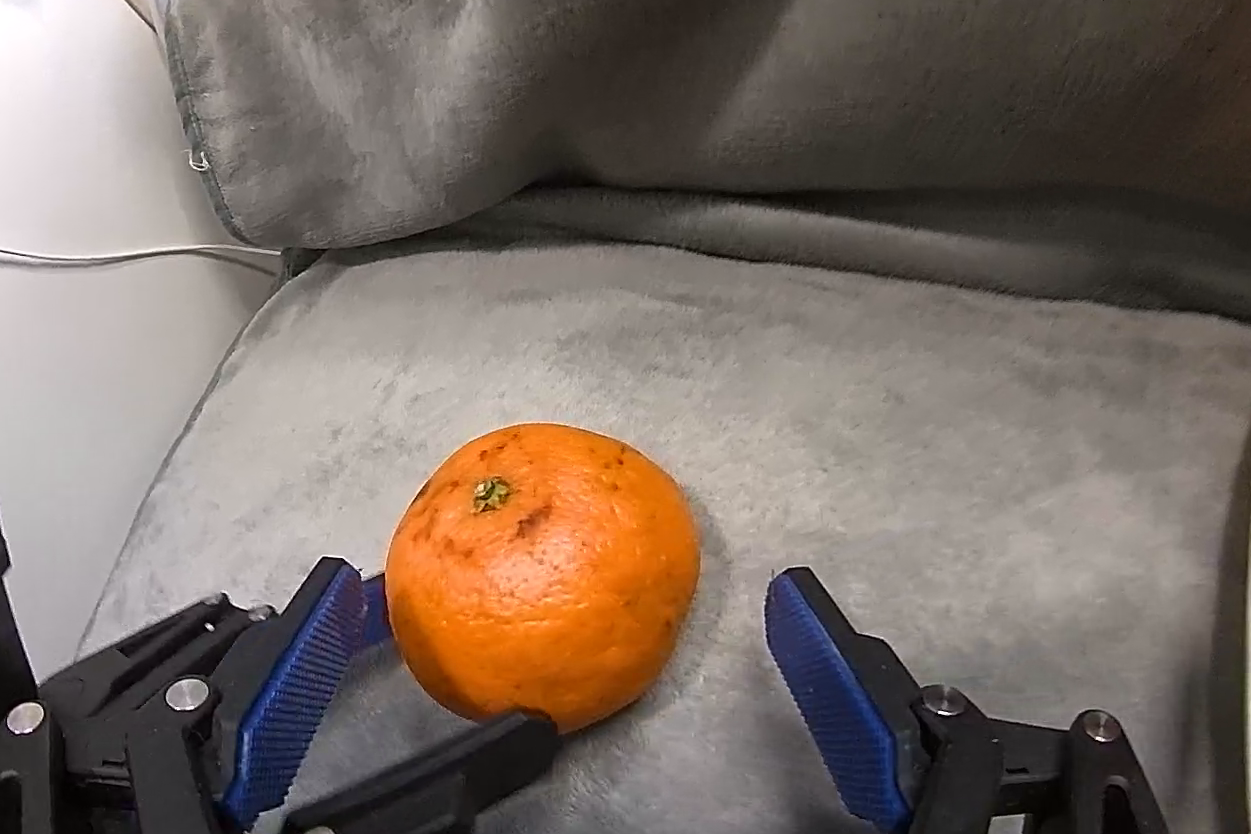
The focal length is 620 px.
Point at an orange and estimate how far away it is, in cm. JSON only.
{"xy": [543, 564], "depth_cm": 11.3}
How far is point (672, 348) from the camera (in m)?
0.188
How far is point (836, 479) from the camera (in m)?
0.142
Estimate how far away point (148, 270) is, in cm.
31.5
